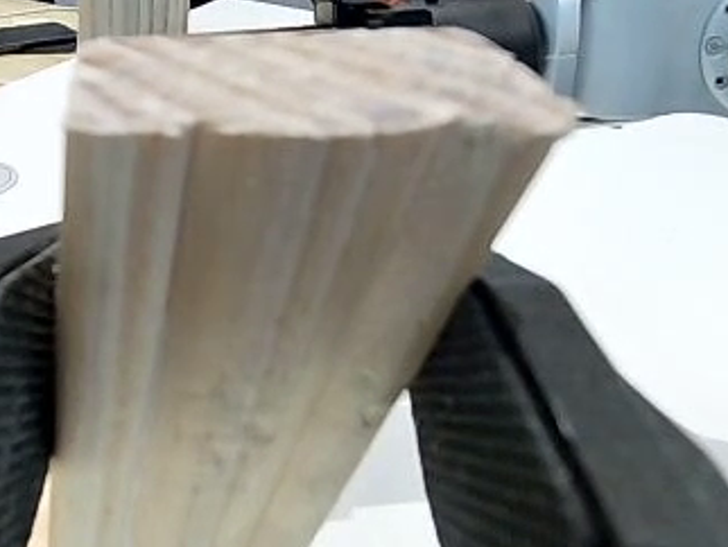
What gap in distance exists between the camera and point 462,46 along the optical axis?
0.071 metres

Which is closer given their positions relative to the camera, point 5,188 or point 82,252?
point 82,252

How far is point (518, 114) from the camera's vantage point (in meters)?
0.063

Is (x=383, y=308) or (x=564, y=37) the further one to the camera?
(x=564, y=37)

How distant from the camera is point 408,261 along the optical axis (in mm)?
69

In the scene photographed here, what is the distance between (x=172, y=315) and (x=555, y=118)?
40 millimetres

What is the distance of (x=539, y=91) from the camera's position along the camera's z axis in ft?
0.213

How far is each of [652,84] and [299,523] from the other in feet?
0.728

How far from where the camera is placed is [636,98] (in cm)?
26.2

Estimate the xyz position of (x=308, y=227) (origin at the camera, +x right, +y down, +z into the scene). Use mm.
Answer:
(-5, -4, 64)

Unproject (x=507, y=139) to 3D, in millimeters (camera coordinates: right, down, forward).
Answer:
(12, -12, 63)

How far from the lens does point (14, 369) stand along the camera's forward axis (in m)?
0.066

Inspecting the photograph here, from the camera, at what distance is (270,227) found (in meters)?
0.063

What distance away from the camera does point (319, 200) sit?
0.204 feet

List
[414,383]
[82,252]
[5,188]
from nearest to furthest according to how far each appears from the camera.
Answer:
[82,252] → [414,383] → [5,188]

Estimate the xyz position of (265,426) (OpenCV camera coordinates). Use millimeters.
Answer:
(-12, 18, 82)

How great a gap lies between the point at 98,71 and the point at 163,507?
0.188 feet

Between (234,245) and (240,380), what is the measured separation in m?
0.019

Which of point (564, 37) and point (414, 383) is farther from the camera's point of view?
point (564, 37)

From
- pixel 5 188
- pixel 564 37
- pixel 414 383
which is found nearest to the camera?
pixel 414 383

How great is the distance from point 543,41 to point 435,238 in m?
0.209

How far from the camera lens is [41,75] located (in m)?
0.643
